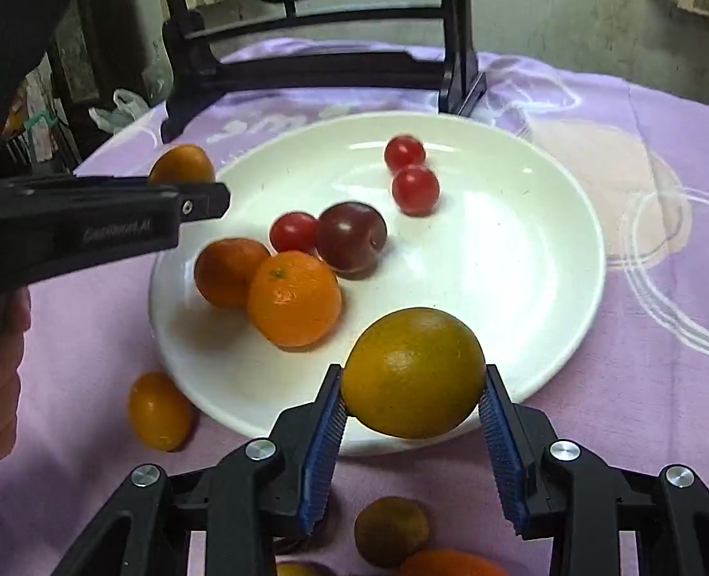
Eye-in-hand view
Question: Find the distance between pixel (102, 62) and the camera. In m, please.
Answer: ~1.071 m

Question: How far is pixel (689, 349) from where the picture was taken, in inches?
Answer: ~5.8 in

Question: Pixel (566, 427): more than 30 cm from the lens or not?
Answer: no

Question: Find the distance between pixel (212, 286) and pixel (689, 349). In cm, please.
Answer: ~25.0 cm

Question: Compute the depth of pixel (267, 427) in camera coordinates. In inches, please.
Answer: ~5.7 in

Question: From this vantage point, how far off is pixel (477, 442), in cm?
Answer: ~15.5 cm

